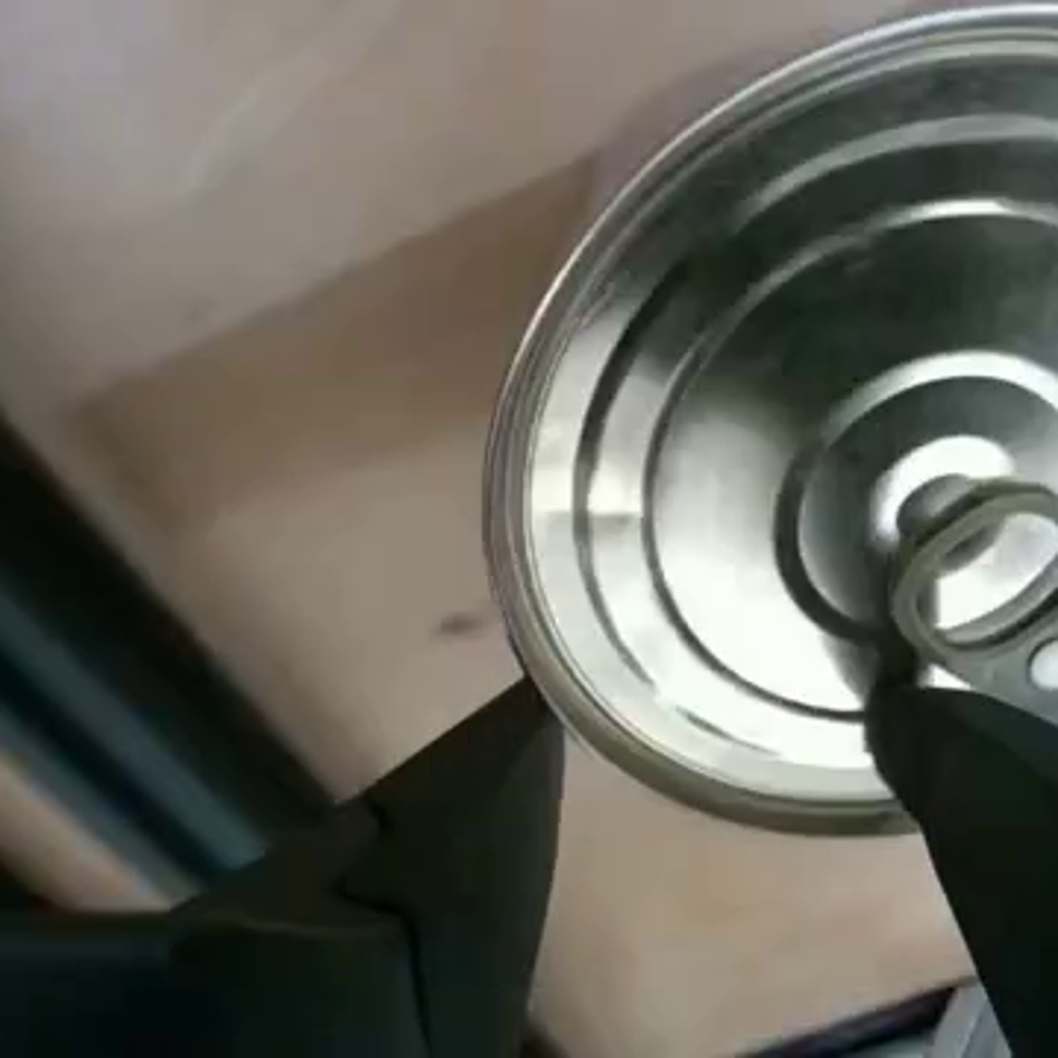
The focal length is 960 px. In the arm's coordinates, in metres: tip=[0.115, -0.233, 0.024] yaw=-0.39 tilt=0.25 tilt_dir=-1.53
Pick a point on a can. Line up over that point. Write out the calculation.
Can: pixel (950, 398)
Going straight down, the gripper lands at: (731, 686)
Offset right in the image: about 0.023 m
Offset up in the image: about 0.032 m
Image right, in the arm's axes = (cos(yaw), sin(yaw)) = (cos(-0.39), sin(-0.39)) = (0.925, -0.380)
Image up, in the arm's axes = (-sin(yaw), cos(yaw)) = (0.380, 0.925)
Move = offset right * image right + offset up * image up = 0.023 * (0.925, -0.380) + 0.032 * (0.380, 0.925) = (0.033, 0.021) m
Goal = tip + move = (0.115, -0.233) + (0.033, 0.021) = (0.148, -0.212) m
Length of the move = sqrt(0.033^2 + 0.021^2) = 0.039 m
Lined up before moving (within 0.02 m)? 0.039 >= 0.02, so no
